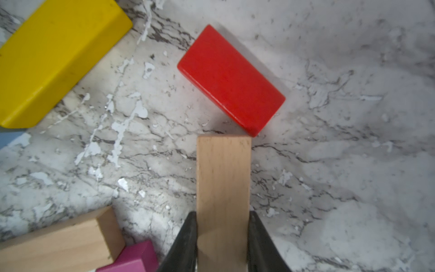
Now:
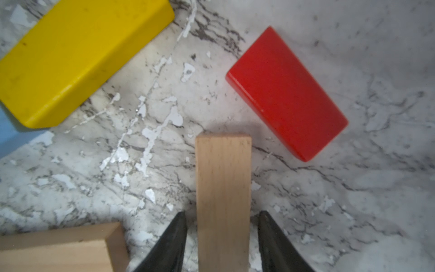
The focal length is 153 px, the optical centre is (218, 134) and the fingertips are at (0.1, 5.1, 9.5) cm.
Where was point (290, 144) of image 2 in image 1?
[239, 122]
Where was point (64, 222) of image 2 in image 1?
[43, 219]
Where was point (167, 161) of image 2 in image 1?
[137, 151]
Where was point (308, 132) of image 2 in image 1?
[251, 110]
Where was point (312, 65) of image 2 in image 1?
[255, 55]
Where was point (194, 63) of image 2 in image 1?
[153, 62]
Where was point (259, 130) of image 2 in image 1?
[217, 115]
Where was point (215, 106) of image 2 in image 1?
[175, 97]
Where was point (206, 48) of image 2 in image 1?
[162, 48]
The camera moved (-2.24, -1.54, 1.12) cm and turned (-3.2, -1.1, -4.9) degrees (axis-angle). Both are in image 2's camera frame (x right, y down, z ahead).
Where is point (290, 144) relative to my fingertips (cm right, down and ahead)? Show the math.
In image 1: (239, 122)
Lens distortion: small
Corrected for the turn = (239, 122) rotated by (3.2, 1.1, 4.9) degrees = (243, 115)
Shift in x = 243 − 290 = -47 px
Pixels from centre = 243 − 218 = 25 px
Depth = (focal length × move right − pixels from centre × move ahead) / shift = (153 × (-2.24) − 25 × 1.12) / (-47) = (-342.72 − 28) / (-47) = -370.72 / (-47) = 7.9 cm
Right of the camera = (x − centre x) × depth / focal length = (290 − 218) × 7.9 / 153 = 3.7 cm
Down from the camera = (y − centre y) × depth / focal length = (144 − 134) × 7.9 / 153 = 0.5 cm
Offset = (right, down, depth) − fingertips = (3.7, 0.5, 7.9) − (0.1, 5.1, 9.5) = (3.6, -4.6, -1.6) cm
Between the fingers? no
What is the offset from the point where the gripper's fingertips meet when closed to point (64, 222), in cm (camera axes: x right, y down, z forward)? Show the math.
In image 1: (43, 219)
Lens distortion: small
Corrected for the turn = (43, 219) rotated by (3.2, 1.1, 4.9) degrees = (48, 192)
Shift in y = 192 − 222 = -30 px
Pixels from centre = 192 − 134 = 58 px
Depth = (focal length × move down − pixels from centre × move ahead) / shift = (153 × (-1.54) − 58 × 1.12) / (-30) = (-235.62 − 64.96) / (-30) = -300.58 / (-30) = 10.0 cm
Right of the camera ≈ -10.1 cm
Down from the camera ≈ 5.4 cm
Offset = (right, down, depth) − fingertips = (-10.1, 5.4, 10.0) − (0.1, 5.1, 9.5) = (-10.2, 0.3, 0.5) cm
Between the fingers? no
